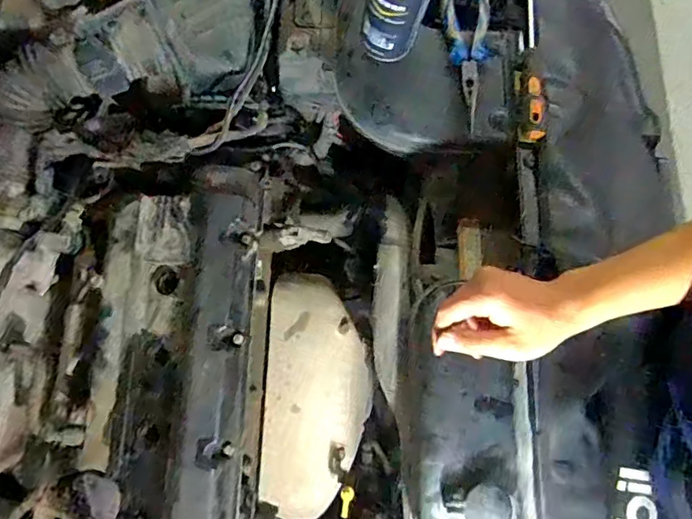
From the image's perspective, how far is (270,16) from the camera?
0.721m

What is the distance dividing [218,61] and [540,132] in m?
0.411

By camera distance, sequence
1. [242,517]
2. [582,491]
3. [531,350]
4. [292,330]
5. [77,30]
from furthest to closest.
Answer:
[292,330] > [242,517] > [77,30] > [582,491] > [531,350]

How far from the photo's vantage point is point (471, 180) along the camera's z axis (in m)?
0.670

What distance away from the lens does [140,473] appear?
0.668m

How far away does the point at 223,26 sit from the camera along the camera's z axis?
2.217ft

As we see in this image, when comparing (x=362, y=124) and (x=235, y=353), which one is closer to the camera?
(x=362, y=124)

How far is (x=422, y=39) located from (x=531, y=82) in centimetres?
13.4

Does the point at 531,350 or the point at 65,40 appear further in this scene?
the point at 65,40

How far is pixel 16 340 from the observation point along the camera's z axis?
2.134 feet

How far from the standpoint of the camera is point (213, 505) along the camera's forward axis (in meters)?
0.643

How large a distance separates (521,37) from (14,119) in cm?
63.4

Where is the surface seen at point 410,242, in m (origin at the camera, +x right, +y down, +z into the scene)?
(0.079, -0.024, 0.664)

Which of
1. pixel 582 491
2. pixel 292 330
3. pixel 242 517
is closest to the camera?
pixel 582 491

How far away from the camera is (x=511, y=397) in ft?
1.877

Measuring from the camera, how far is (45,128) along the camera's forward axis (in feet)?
2.195

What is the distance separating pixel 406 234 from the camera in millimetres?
666

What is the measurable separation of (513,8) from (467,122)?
16.7 centimetres

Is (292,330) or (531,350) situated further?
(292,330)

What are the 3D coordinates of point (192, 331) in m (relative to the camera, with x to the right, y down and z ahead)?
(-0.185, 0.084, 0.661)

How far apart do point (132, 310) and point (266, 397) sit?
21.3 cm

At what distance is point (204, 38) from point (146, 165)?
7.37 inches

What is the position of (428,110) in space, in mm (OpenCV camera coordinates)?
(95, -172, 600)
